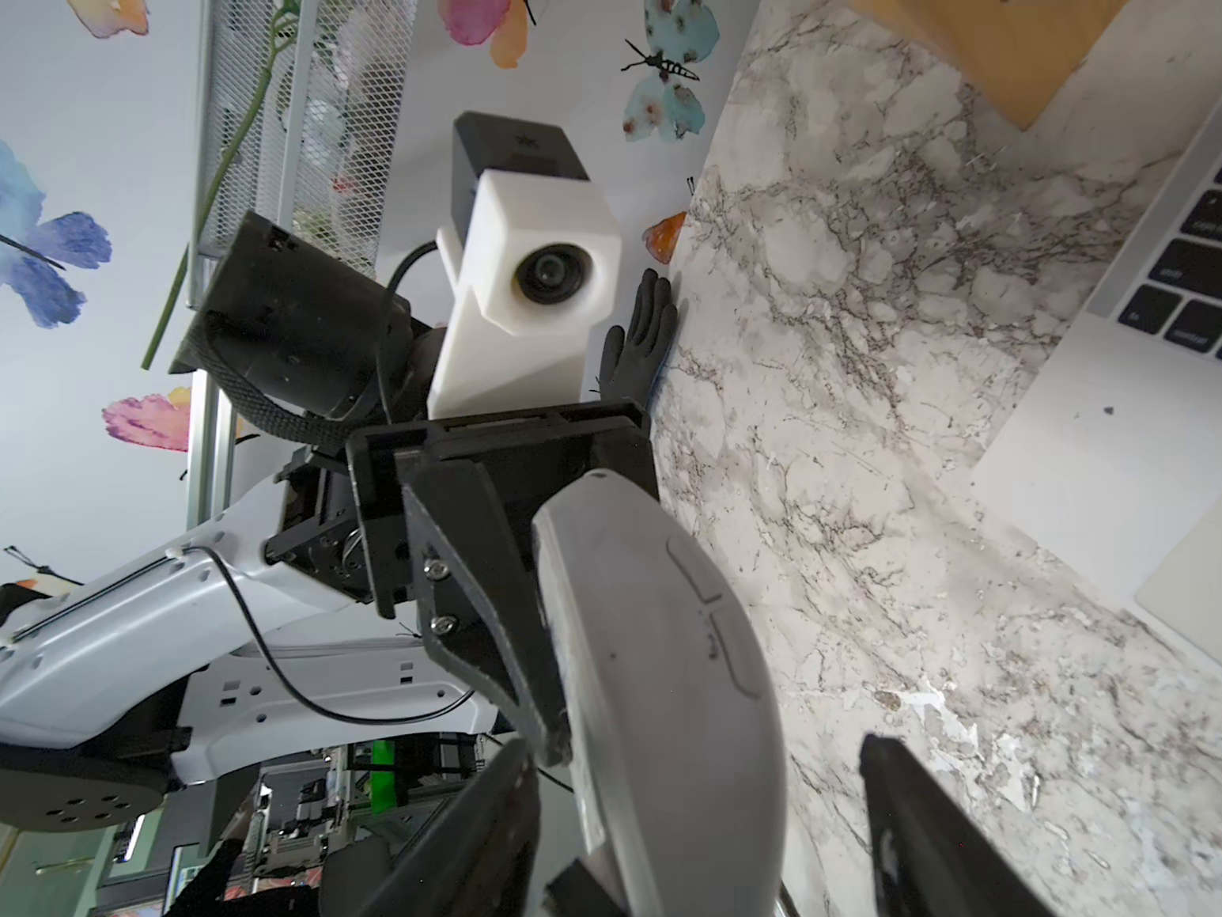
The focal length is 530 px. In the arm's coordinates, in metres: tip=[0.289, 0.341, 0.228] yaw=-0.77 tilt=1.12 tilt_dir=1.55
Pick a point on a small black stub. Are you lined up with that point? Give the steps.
Small black stub: pixel (582, 904)
Spot straight below the gripper: (715, 779)
Offset right in the image ~ -0.005 m
Offset up in the image ~ -0.015 m
Image right, in the arm's axes = (cos(yaw), sin(yaw)) = (cos(-0.77), sin(-0.77)) = (0.718, -0.696)
Image up, in the arm's axes = (-sin(yaw), cos(yaw)) = (0.696, 0.718)
Move = offset right * image right + offset up * image up = -0.005 * (0.718, -0.696) + (-0.015) * (0.696, 0.718) = (-0.014, -0.007) m
Goal = tip + move = (0.289, 0.341) + (-0.014, -0.007) = (0.275, 0.334) m
Length of the move = sqrt((-0.014)**2 + (-0.007)**2) = 0.016 m
Lined up (within 0.02 m)? 0.016 < 0.02, so yes
